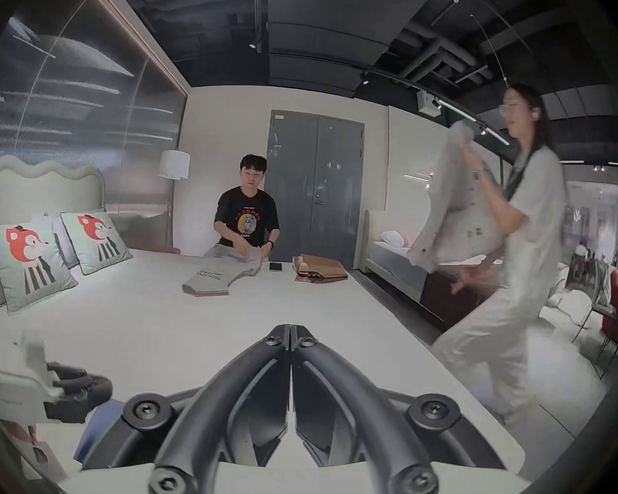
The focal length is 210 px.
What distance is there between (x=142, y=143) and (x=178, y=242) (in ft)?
5.04

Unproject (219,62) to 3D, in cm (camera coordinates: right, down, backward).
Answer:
(-140.9, -302.0, -221.6)

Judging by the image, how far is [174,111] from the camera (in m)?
2.08

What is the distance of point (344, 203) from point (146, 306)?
2.84 metres

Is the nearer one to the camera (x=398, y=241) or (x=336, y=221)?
(x=398, y=241)

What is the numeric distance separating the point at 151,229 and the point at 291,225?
6.309 feet

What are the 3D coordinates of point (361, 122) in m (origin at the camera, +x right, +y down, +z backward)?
(0.863, -1.947, -2.805)

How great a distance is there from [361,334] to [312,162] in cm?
267.2

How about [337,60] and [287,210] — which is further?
[287,210]

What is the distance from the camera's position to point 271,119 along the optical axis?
102.05 inches

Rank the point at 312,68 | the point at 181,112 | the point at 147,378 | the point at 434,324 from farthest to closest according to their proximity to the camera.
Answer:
the point at 181,112
the point at 312,68
the point at 434,324
the point at 147,378

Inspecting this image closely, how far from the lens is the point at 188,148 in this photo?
2454 millimetres

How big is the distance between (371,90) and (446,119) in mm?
1756

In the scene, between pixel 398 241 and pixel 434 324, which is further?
pixel 398 241

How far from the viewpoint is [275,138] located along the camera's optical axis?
2666mm

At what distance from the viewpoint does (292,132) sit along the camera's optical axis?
8.812 feet

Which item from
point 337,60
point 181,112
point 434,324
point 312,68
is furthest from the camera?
point 181,112

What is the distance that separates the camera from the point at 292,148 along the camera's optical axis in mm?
2736

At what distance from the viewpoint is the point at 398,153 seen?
9.808 ft

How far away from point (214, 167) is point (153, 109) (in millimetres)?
1212

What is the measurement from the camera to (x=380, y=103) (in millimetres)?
2808

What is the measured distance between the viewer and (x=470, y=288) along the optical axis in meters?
1.16

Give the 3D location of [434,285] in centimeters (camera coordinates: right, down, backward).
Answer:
(108.1, 34.3, -156.0)
